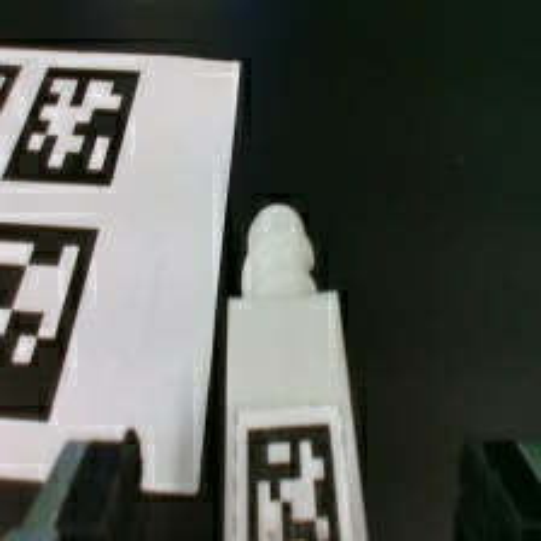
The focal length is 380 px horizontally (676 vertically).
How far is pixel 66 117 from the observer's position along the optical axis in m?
0.18

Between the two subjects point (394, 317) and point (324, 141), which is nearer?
point (394, 317)

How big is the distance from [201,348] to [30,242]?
7.5cm

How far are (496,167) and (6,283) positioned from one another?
202 millimetres

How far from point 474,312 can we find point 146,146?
0.14 metres

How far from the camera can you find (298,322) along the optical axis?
101mm

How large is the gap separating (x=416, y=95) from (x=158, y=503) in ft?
0.51

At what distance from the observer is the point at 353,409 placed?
0.12m

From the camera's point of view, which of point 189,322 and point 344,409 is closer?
point 344,409

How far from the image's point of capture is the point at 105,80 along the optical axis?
0.19 metres

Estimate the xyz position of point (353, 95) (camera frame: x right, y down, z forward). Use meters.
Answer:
(0.039, -0.048, 0.189)

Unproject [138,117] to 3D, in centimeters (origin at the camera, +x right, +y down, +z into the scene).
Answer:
(-6.4, -4.0, 18.0)

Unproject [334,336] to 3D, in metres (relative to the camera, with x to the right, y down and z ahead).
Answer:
(0.016, 0.010, 0.099)

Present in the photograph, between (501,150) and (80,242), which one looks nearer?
(80,242)

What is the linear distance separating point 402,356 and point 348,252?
0.03 meters

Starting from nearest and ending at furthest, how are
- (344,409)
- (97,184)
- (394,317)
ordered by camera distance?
(344,409) < (394,317) < (97,184)

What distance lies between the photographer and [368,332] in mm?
136

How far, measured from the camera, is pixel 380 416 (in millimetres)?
124

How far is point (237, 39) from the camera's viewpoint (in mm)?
207

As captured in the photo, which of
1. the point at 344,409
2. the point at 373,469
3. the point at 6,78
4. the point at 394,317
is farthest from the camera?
the point at 6,78

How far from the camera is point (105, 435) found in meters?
0.12

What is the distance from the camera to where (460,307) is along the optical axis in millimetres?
141

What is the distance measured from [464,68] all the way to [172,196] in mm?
153
